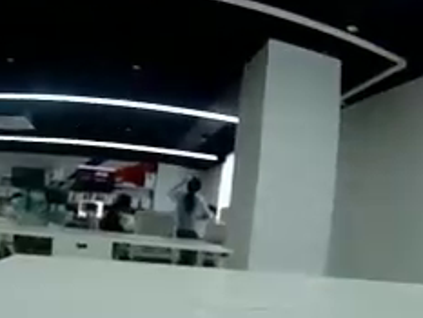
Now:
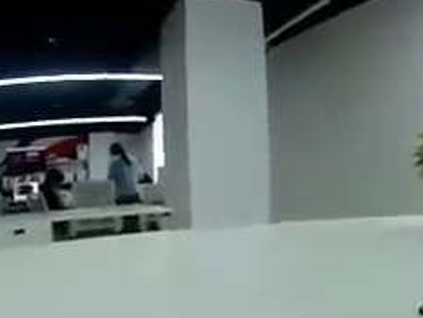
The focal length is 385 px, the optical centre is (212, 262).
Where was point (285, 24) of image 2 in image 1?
[362, 84]
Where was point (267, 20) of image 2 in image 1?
[345, 78]
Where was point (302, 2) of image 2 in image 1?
[379, 64]
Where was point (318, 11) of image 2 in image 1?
[394, 75]
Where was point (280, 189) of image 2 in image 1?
[341, 248]
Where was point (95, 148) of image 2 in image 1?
[162, 178]
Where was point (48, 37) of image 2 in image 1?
[132, 63]
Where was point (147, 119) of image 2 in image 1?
[218, 158]
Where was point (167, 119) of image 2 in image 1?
[238, 161]
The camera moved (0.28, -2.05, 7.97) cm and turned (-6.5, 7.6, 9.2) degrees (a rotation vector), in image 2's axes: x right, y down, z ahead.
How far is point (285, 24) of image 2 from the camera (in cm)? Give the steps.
Same point in image 1: (362, 84)
Lens distortion: too large to triangulate
Depth by eye: about 340.9 cm
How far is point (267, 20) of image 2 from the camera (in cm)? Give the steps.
Same point in image 1: (345, 78)
Lens distortion: too large to triangulate
Depth by eye: about 346.8 cm
